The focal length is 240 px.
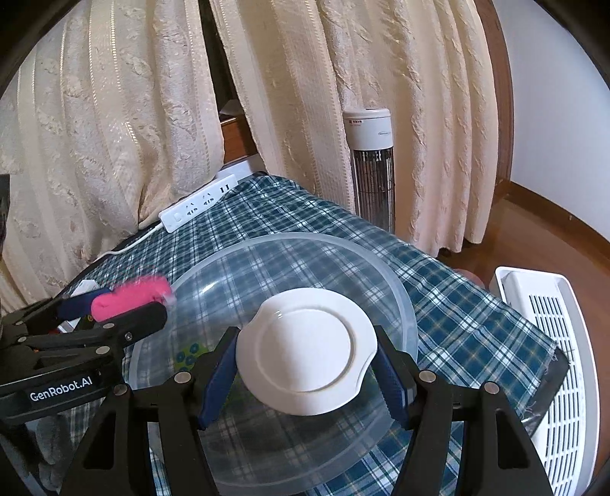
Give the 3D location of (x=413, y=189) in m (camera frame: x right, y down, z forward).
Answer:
(0.370, -0.270, 0.719)

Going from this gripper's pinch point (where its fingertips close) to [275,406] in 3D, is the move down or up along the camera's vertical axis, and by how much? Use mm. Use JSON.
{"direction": "down", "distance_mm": 21}

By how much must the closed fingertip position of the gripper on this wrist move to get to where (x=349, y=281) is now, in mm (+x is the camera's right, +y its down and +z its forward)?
(38, -25, 82)

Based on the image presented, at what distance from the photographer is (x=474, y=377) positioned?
0.112m

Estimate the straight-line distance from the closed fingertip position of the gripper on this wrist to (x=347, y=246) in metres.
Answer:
0.097

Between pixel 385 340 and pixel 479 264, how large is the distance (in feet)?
4.428

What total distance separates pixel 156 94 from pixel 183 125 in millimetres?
163

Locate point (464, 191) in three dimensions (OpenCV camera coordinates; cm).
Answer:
(74.3, -36.0, 88.1)

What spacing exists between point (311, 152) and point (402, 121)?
0.368 meters

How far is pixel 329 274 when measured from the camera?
22.3 cm

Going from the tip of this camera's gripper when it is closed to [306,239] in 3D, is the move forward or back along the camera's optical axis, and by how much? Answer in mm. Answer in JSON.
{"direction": "forward", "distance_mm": 96}

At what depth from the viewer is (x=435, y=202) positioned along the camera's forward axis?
35.11 inches

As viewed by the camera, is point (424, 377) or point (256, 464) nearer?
point (424, 377)

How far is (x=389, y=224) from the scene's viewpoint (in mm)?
671

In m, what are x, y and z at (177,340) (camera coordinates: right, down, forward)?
(-0.126, 0.070, 0.198)

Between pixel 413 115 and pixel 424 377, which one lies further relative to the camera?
pixel 413 115

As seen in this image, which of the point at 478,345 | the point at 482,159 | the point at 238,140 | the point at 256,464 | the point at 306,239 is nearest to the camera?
the point at 256,464

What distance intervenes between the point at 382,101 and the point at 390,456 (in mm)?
827

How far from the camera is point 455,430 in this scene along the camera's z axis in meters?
0.094

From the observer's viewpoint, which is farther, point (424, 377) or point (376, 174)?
point (376, 174)

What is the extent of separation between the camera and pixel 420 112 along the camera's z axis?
535mm

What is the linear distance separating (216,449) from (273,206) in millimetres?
342

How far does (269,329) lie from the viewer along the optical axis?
0.110 meters

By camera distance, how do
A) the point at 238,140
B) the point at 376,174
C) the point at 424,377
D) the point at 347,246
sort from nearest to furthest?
the point at 424,377 → the point at 347,246 → the point at 238,140 → the point at 376,174

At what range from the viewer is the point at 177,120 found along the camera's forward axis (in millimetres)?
304

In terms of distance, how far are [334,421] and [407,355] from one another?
7.2cm

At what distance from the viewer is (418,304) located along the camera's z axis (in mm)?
172
